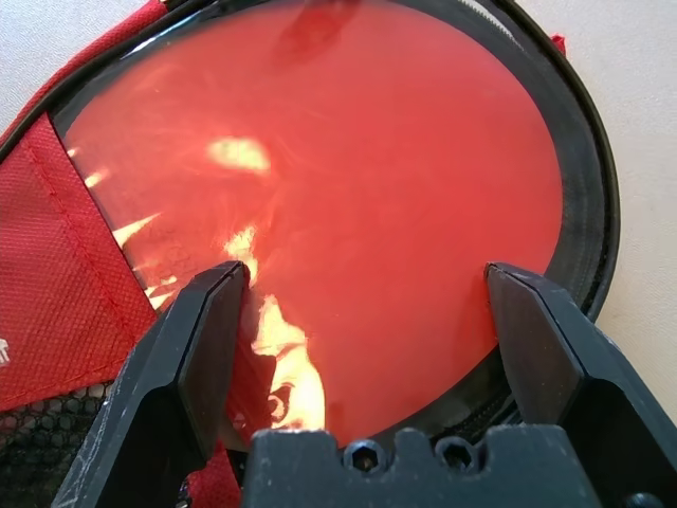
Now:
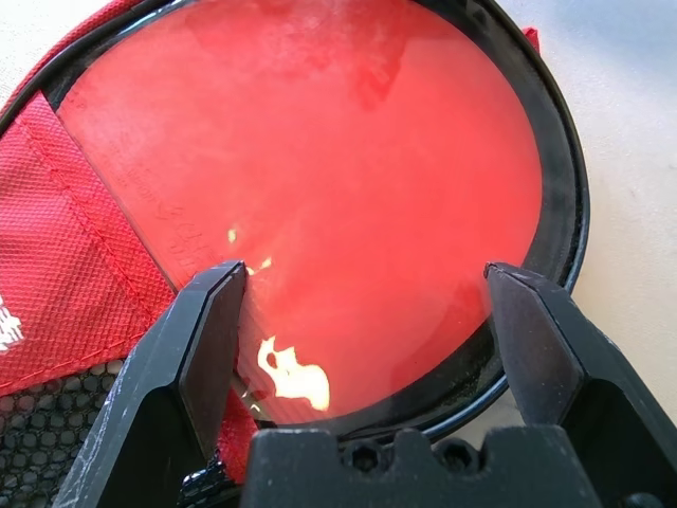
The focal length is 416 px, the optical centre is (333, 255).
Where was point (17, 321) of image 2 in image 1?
[4, 343]
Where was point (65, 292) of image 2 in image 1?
[51, 315]
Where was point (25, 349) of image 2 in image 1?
[10, 371]
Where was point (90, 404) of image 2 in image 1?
[71, 426]
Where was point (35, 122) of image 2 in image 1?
[38, 146]
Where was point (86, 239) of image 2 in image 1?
[75, 263]
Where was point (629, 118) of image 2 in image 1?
[670, 141]
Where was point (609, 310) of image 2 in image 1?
[634, 358]
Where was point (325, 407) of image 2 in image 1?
hidden
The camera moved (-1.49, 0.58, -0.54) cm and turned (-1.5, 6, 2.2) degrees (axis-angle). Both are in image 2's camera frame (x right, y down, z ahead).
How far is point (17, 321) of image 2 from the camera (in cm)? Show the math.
Same point in image 1: (4, 343)
Lens distortion: small
Without the rotation = (4, 343) rotated by (1.5, -6, -2.2) degrees = (-67, 354)
Disparity in x = -67 - 17 = -84 px
Pixels from centre = -67 - 333 = -400 px
Depth = (focal length · move right - pixels from centre · move ahead) / disparity = (416 · (-1.49) - (-400) · (-0.54)) / (-84) = (-619.84 - 216) / (-84) = -835.84 / (-84) = 10.0 cm
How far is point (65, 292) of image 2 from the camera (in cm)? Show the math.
Same point in image 1: (51, 315)
Lens distortion: small
Without the rotation = (51, 315) rotated by (1.5, -6, -2.2) degrees = (-14, 321)
Disparity in x = -14 - 65 = -79 px
Pixels from centre = -14 - 333 = -347 px
Depth = (focal length · move right - pixels from centre · move ahead) / disparity = (416 · (-1.49) - (-347) · (-0.54)) / (-79) = (-619.84 - 187.38) / (-79) = -807.22 / (-79) = 10.2 cm
